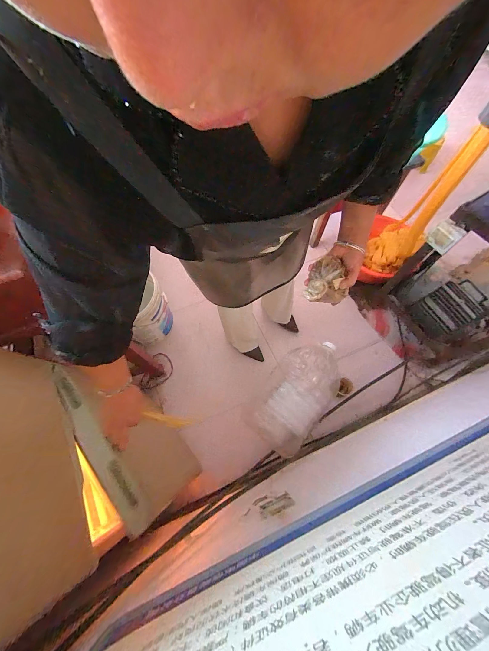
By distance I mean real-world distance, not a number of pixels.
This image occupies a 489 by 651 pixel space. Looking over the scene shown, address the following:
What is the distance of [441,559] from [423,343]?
1198 mm

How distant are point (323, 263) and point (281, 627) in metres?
0.558

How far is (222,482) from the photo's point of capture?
36.85 inches

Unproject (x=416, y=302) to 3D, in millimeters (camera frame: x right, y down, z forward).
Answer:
(795, -106, 1118)

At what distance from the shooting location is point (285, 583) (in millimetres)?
260

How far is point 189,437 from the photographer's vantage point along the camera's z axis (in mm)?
1055

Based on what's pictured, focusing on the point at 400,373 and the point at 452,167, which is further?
the point at 400,373

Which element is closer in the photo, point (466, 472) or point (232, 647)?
point (232, 647)

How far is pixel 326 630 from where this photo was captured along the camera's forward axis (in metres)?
0.186

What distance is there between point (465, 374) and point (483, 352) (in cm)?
11.5

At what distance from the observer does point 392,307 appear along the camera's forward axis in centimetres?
122.8

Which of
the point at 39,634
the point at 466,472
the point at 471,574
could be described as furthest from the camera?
the point at 39,634

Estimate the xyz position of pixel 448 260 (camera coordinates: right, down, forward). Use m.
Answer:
(1.125, -0.358, 1.332)

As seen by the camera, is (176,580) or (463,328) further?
(463,328)

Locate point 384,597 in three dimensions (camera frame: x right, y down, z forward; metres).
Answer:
(0.112, 0.218, 0.194)

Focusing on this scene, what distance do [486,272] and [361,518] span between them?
1647 millimetres

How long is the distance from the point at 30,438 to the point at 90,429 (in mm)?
120

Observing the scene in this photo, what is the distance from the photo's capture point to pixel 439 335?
1081 mm

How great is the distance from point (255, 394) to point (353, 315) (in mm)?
670

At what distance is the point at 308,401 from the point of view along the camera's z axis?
3.180ft

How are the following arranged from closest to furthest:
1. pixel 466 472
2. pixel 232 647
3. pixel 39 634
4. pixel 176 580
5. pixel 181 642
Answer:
pixel 232 647 → pixel 181 642 → pixel 466 472 → pixel 39 634 → pixel 176 580

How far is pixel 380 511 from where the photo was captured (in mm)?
315

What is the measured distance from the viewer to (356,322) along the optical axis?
1.287 metres
